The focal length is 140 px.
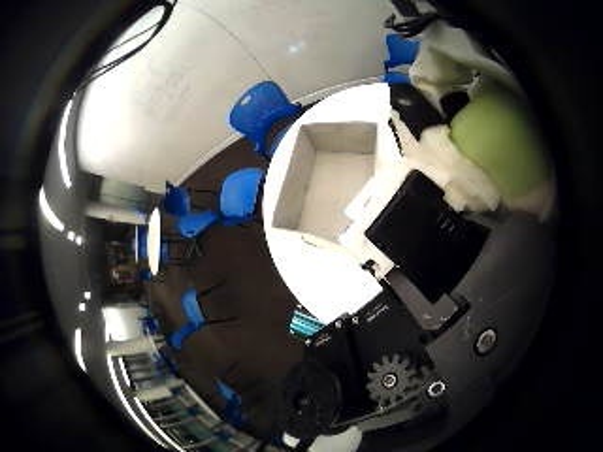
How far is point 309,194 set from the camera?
50.2cm

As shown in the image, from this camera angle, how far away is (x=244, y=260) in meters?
1.65

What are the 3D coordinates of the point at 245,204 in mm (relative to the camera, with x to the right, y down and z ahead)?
(-413, -142, 1075)

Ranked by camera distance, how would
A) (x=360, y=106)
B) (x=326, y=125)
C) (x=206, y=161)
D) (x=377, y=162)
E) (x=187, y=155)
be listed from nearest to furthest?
(x=377, y=162) → (x=326, y=125) → (x=360, y=106) → (x=187, y=155) → (x=206, y=161)

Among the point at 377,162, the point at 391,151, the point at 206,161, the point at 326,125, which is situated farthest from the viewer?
the point at 206,161

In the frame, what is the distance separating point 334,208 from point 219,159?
2560 millimetres

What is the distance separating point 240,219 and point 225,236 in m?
1.14

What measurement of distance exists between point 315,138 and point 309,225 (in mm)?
297

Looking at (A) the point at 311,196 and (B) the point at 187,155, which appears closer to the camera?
(A) the point at 311,196

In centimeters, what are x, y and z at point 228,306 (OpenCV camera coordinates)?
(-95.5, 115.7, 165.5)

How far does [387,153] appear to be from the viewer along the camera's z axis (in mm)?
409

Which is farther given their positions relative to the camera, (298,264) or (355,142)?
(298,264)

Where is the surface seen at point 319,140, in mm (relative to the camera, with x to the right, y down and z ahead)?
(72, -279, 437)

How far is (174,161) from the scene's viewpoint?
6.996 feet

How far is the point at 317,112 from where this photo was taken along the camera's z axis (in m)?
0.54

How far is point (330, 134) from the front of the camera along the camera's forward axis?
1.287 ft

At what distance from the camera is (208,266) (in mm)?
1924

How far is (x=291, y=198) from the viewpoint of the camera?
422 mm

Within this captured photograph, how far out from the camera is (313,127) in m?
0.38

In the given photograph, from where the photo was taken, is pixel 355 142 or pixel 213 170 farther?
pixel 213 170

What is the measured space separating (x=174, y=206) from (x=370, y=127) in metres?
1.87

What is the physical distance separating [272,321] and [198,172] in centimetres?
303.4

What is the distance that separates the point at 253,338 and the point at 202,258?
4.735 ft
